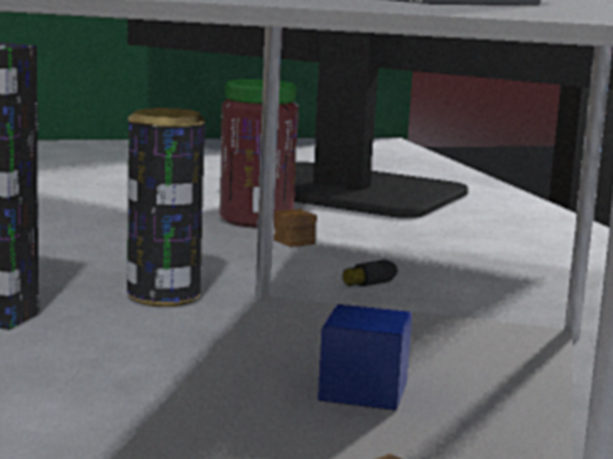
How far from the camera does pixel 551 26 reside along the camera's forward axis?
34.0 cm

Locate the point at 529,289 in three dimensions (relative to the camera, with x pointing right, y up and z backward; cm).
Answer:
(17.2, -4.6, -91.3)

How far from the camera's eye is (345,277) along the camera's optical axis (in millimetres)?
887

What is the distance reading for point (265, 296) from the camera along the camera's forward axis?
0.84m

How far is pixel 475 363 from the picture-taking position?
72.5cm

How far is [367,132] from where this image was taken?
3.918ft

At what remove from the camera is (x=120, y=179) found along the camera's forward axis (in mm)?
1249

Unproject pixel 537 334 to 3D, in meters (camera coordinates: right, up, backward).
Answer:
(0.154, -0.070, -0.786)

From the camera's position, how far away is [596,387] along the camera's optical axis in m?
0.36

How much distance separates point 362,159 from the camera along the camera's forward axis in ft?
3.92

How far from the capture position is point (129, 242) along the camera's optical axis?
2.697 feet

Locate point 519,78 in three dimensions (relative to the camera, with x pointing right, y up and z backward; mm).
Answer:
(203, 144, -1133)
